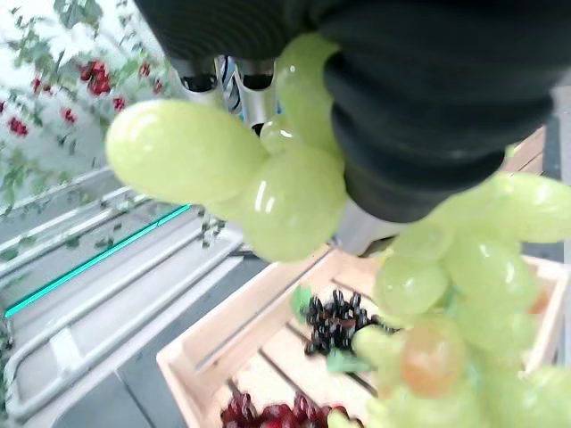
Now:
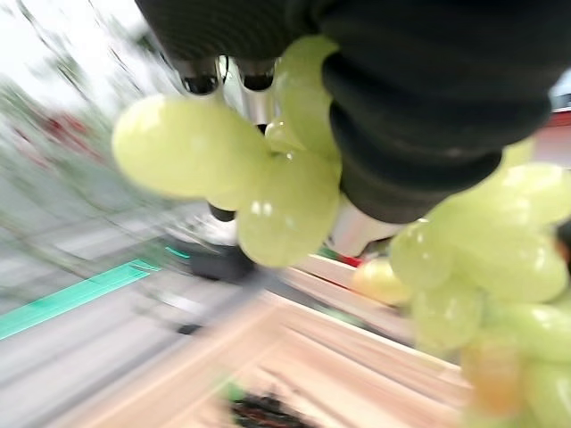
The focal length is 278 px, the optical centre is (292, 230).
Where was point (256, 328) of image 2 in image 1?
hidden
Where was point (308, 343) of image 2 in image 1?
hidden
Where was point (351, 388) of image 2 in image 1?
hidden
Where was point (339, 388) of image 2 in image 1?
hidden
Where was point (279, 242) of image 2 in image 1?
moved
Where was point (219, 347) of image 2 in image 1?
[281, 264]
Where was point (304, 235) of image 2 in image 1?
moved
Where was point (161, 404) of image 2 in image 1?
[240, 315]
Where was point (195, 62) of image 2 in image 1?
on the gripper
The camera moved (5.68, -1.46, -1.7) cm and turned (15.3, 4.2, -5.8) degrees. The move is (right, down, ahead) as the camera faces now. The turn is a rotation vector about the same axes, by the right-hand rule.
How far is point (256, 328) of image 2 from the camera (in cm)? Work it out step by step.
Same point in image 1: hidden, so can't triangulate
Estimated depth ≈ 53.4 cm
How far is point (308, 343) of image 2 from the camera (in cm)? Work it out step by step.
Same point in image 1: hidden, so can't triangulate
Estimated depth ≈ 57.6 cm
